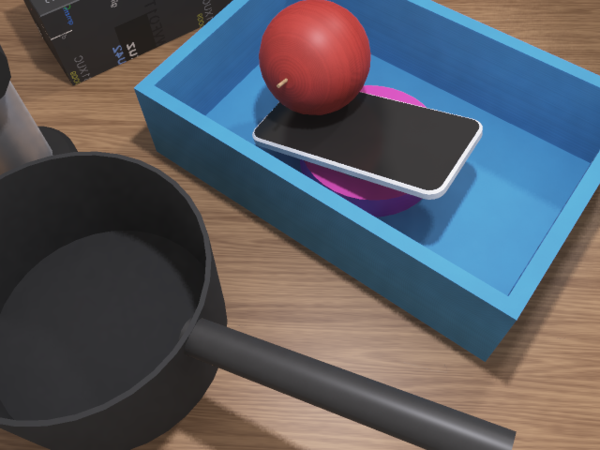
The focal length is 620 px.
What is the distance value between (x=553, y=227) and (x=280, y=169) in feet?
0.568

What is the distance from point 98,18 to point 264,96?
150 mm

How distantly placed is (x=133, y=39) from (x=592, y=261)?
416 millimetres

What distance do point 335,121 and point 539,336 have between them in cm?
20.9

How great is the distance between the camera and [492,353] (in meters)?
0.420

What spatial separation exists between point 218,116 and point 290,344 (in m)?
0.208

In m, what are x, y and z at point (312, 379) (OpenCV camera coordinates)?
(0.006, 0.075, 0.304)

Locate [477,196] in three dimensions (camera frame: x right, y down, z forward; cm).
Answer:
(13.6, -2.2, 47.9)

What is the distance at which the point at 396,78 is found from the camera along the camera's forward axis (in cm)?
54.2

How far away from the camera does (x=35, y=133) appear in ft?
1.425

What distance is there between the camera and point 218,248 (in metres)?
0.464

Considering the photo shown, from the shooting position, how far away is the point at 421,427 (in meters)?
0.283

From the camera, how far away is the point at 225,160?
0.440 m

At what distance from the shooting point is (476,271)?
447 millimetres

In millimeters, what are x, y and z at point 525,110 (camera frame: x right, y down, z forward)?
(177, -90, 494)

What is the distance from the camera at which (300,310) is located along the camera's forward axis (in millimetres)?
438

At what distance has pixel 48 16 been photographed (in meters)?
0.486

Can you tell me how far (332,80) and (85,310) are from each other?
0.234 metres
